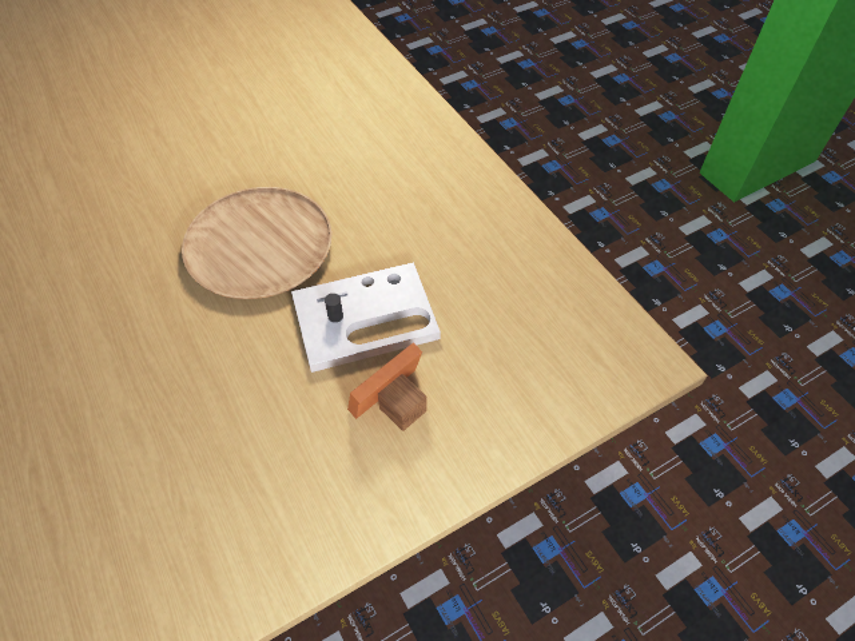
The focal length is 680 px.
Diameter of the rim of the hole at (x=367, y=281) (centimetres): 2 cm
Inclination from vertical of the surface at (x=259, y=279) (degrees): 90°
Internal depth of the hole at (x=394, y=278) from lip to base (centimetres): 2 cm
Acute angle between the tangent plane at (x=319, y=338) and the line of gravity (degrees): 90°
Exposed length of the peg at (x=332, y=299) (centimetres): 4 cm
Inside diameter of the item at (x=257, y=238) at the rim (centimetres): 24 cm
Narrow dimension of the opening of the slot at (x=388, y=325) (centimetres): 4 cm
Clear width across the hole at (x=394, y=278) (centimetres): 2 cm
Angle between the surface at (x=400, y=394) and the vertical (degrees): 90°
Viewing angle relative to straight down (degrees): 35°
